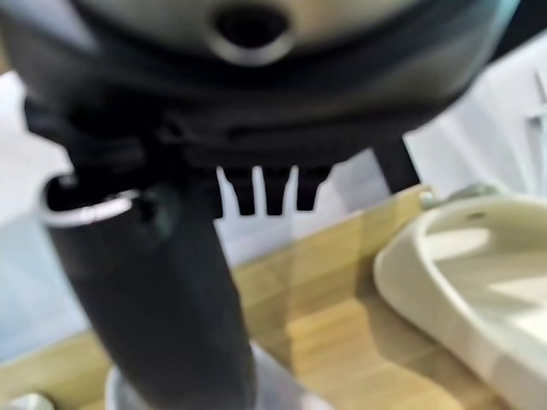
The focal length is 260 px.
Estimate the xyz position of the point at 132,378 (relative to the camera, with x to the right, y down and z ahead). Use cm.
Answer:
(-3.7, 4.4, 6.8)

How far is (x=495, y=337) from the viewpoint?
0.089 meters

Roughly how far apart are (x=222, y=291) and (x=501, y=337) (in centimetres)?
9.9

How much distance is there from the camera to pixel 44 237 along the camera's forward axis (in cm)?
30.8

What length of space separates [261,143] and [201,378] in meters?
0.067

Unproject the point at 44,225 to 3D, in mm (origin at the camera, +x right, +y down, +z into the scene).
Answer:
(-45, 2, 51)

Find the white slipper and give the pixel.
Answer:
[470, 265]

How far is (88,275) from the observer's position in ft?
0.178

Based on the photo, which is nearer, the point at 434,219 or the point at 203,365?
the point at 203,365

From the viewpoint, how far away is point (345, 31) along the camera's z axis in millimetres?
43

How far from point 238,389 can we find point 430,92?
96mm

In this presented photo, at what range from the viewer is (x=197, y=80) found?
1.79 inches

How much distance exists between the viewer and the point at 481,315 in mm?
105

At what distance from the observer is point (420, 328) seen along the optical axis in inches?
5.15

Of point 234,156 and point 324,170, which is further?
point 324,170

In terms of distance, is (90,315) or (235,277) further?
(235,277)

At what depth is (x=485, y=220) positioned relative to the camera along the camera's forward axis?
147mm

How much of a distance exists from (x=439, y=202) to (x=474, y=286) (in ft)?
0.402
